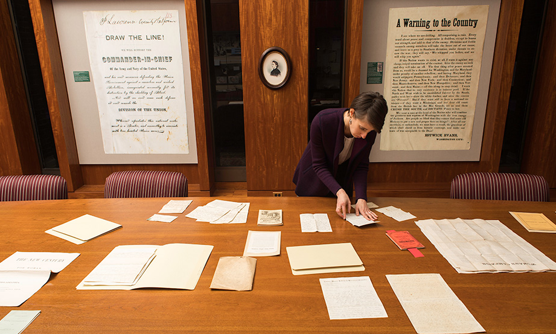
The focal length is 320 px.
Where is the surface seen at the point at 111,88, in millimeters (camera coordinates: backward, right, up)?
(-3598, -1827, 862)

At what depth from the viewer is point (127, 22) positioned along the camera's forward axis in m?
3.43

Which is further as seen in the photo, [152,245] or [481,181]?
[481,181]

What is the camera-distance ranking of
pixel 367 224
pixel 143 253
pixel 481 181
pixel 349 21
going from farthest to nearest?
pixel 349 21, pixel 481 181, pixel 367 224, pixel 143 253

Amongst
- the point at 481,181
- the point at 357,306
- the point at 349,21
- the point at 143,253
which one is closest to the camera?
the point at 357,306

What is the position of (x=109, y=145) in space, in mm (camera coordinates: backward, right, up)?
(-3766, -1935, 249)

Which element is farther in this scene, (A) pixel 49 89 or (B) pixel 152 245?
(A) pixel 49 89

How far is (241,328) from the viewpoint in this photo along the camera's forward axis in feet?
3.11

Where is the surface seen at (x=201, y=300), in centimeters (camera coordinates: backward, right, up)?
(-107, -25, -44)

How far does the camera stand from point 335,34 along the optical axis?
11.7ft

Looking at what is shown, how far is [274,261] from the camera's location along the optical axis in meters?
1.28

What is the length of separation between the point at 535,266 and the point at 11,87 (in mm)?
4601

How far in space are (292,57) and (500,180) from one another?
2153mm

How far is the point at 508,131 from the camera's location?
3.67 metres

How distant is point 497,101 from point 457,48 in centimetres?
68

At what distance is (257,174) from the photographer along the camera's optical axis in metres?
3.59

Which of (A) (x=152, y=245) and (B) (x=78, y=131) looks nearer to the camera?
(A) (x=152, y=245)

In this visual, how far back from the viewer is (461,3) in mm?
3159

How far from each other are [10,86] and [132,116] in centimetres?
122

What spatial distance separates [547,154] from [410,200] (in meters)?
2.62

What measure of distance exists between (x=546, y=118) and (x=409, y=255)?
123 inches

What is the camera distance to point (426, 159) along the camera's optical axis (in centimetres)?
359

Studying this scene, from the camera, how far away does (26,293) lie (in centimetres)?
111
